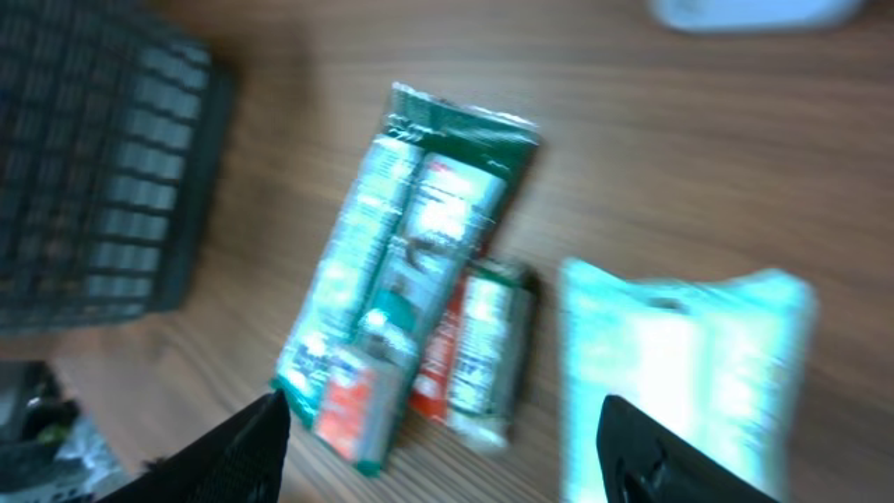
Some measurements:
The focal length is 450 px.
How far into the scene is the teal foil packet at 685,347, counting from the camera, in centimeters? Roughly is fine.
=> The teal foil packet at 685,347 sits about 16 centimetres away.
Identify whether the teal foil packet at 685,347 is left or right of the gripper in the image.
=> Right.
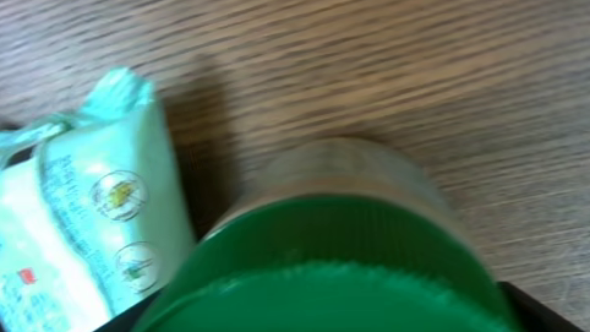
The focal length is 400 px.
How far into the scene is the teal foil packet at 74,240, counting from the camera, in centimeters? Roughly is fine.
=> The teal foil packet at 74,240 sits about 10 centimetres away.
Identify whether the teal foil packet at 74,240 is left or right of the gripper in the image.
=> Left.
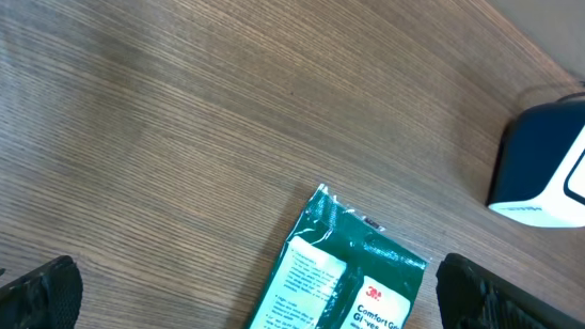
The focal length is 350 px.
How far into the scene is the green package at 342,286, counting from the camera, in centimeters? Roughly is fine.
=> The green package at 342,286 sits about 28 centimetres away.
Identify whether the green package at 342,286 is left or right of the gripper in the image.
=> Right.
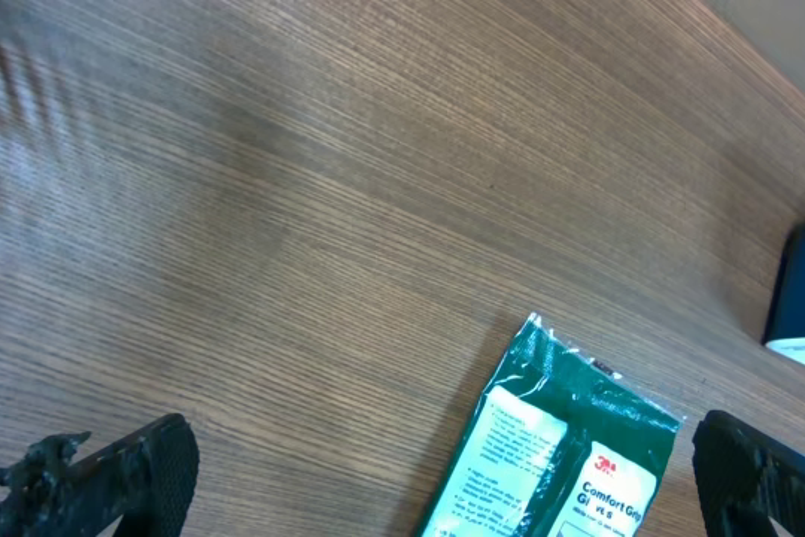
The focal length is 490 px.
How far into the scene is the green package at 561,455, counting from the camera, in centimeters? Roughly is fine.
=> The green package at 561,455 sits about 28 centimetres away.
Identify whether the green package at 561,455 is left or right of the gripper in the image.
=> Right.
